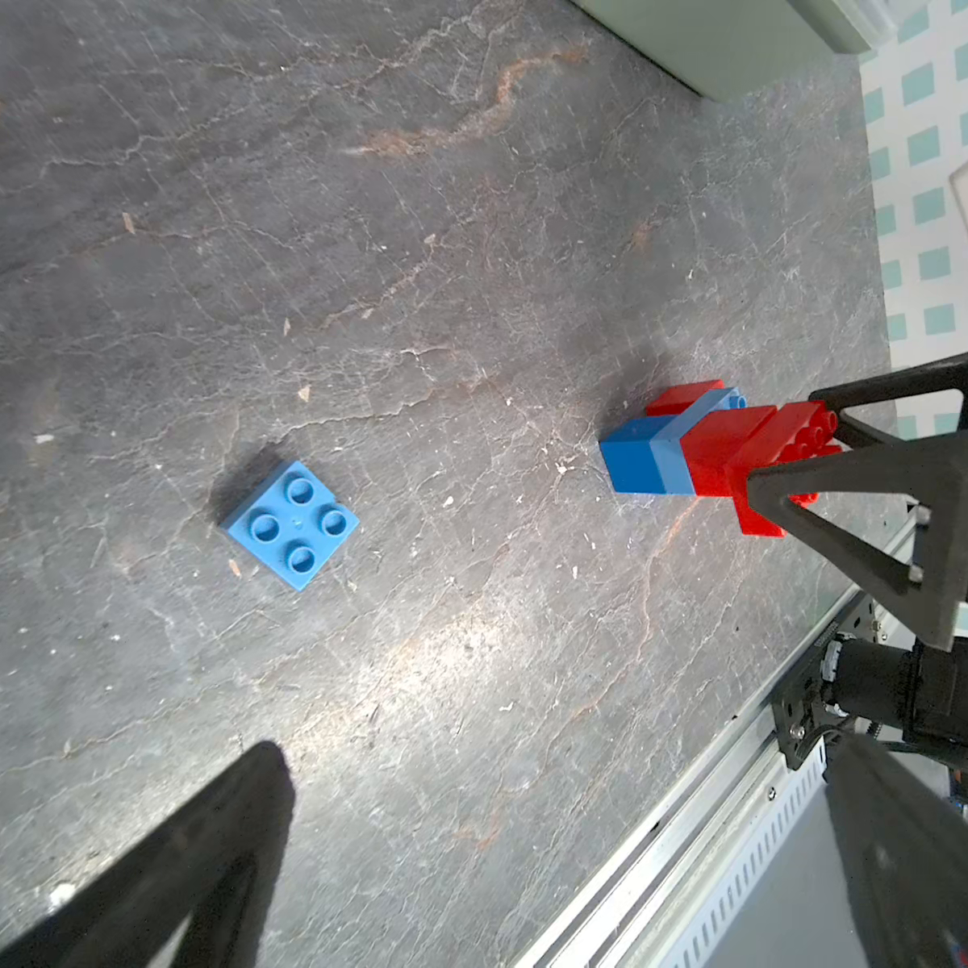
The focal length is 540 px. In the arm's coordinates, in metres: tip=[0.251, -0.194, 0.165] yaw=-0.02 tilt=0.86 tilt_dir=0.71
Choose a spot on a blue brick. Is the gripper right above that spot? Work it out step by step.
Blue brick: at (288, 522)
Going straight down, the gripper lands at: (301, 632)
Gap right in the picture: about -0.011 m
Gap up in the picture: about 0.040 m
Picture right, in the arm's axes = (cos(yaw), sin(yaw)) = (cos(-0.02), sin(-0.02)) = (1.000, -0.020)
Picture up, in the arm's axes = (-sin(yaw), cos(yaw)) = (0.020, 1.000)
Move = gap right * picture right + gap up * picture up = -0.011 * (1.000, -0.020) + 0.040 * (0.020, 1.000) = (-0.010, 0.040) m
Target = tip + move = (0.251, -0.194) + (-0.010, 0.040) = (0.241, -0.154) m
Distance to move = sqrt((-0.010)^2 + 0.040^2) = 0.041 m
Lined up (within 0.02 m)? 0.041 >= 0.02, so no
